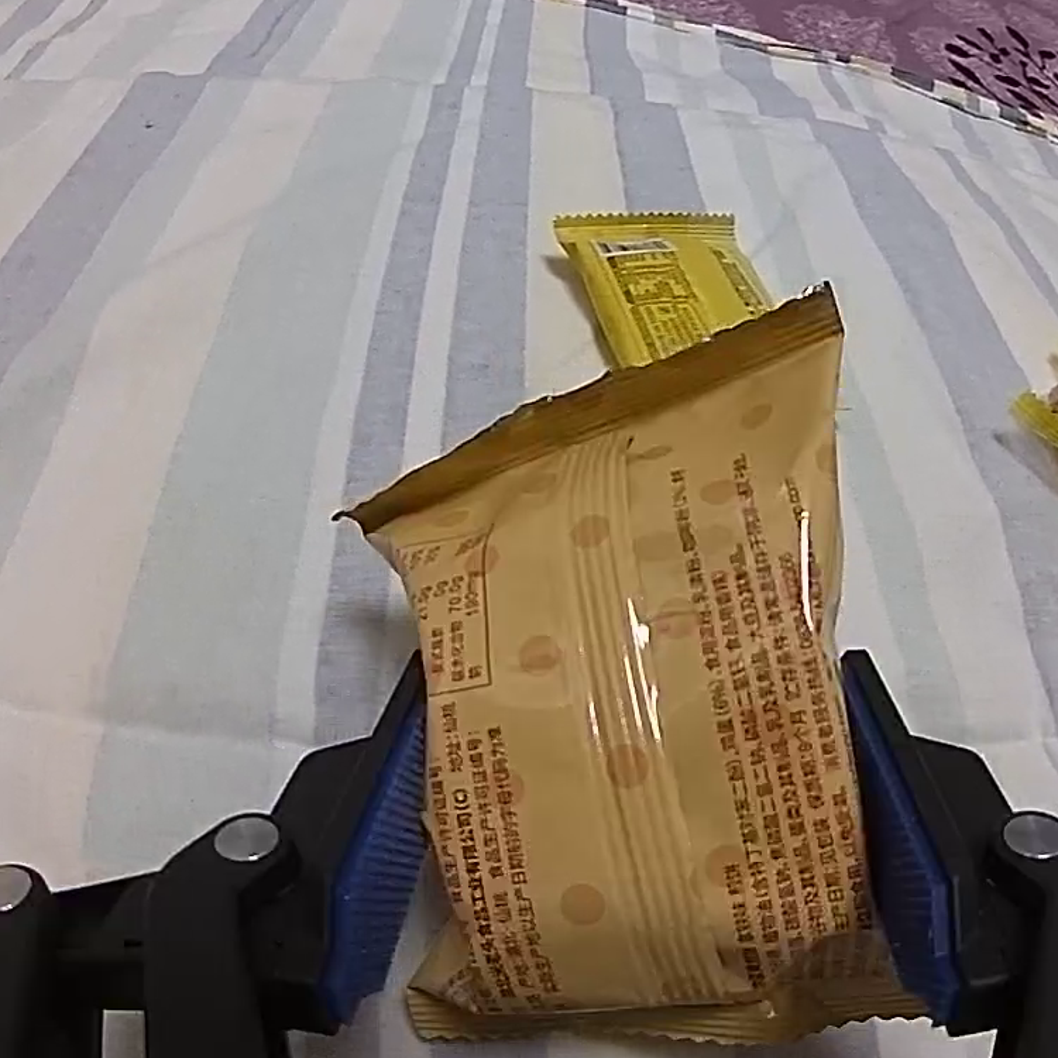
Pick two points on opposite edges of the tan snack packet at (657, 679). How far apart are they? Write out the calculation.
True size ≈ 4.9 cm
Opposite edges: (426, 706), (835, 659)
Size in the image = √((835 - 426)² + (706 - 659)²) = 412 px
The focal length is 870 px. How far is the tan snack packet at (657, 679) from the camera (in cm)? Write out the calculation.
Distance from the camera = focal length × true size / size in the image = 870 × 4.9 / 412 = 10.3 cm
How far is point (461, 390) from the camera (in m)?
0.20
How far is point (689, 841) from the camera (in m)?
0.09
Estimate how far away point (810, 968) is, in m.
0.09
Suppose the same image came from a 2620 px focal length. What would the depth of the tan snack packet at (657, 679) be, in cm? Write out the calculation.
Distance from the camera = focal length × true size / size in the image = 2620 × 4.9 / 412 = 31.2 cm
